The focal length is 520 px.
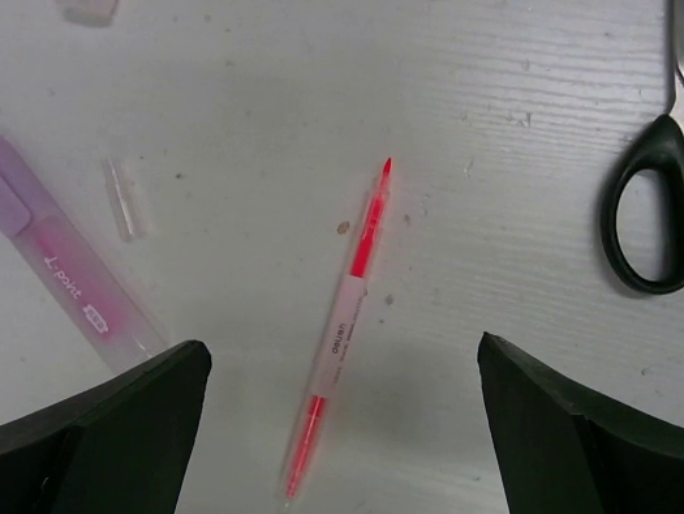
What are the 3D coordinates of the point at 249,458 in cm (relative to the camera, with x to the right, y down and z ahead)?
(-3.8, 8.3, 20.8)

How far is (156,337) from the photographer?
21.2 cm

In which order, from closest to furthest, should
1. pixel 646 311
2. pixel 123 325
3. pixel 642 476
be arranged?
pixel 642 476 < pixel 646 311 < pixel 123 325

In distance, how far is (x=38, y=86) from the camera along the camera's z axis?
0.22m

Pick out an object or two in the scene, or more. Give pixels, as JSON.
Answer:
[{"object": "small clear cap", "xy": [124, 200]}]

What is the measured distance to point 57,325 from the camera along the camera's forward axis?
22.1 centimetres

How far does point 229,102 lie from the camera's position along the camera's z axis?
0.21m

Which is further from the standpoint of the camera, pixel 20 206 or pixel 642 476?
pixel 20 206

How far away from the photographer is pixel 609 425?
7.9 cm

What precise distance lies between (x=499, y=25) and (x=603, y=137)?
55mm

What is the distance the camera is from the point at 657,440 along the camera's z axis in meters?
0.07

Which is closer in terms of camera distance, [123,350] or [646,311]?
[646,311]

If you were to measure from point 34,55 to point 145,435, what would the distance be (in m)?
0.19

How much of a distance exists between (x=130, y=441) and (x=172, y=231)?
12.3 cm

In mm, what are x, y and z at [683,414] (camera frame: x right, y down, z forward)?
(125, 57, 179)

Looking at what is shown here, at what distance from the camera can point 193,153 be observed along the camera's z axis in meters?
0.21

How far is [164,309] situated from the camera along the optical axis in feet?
0.70

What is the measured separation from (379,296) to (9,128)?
17.1 centimetres
